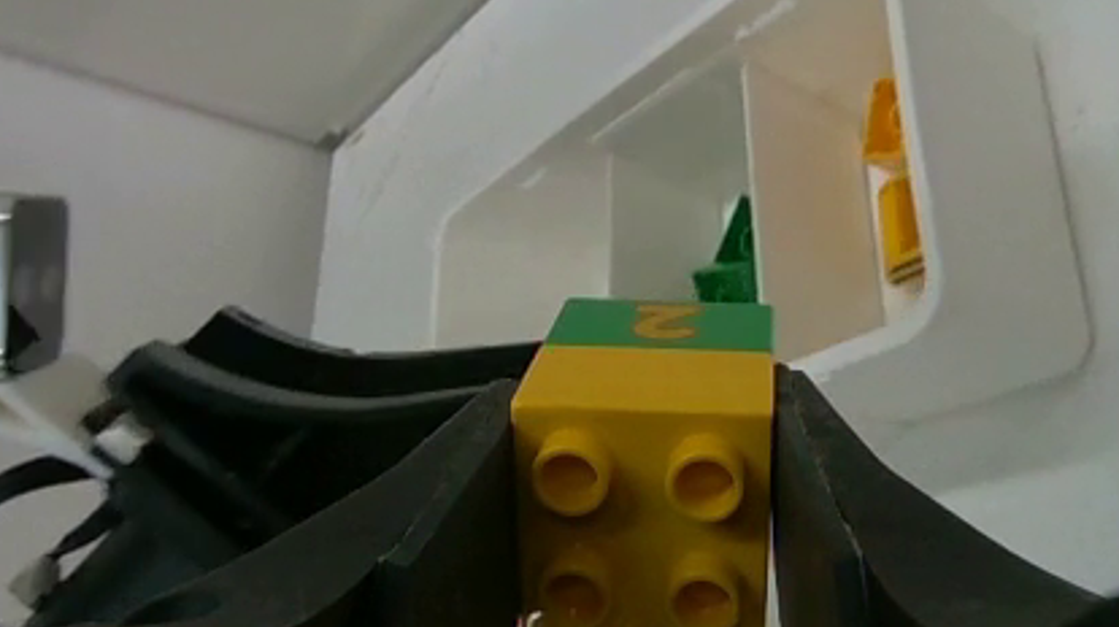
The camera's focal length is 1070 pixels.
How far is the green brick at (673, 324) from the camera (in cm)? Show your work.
Actual size ≈ 3.1 cm
Edge pixels: (558, 321), (772, 328)
Size in pixels = √((772 - 558)² + (328 - 321)²) = 214 px
Depth = focal length × actual size / size in pixels = 1070 × 3.1 / 214 = 15.5 cm
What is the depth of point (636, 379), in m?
0.133
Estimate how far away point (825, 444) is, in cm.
11.4
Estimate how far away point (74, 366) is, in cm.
24.4
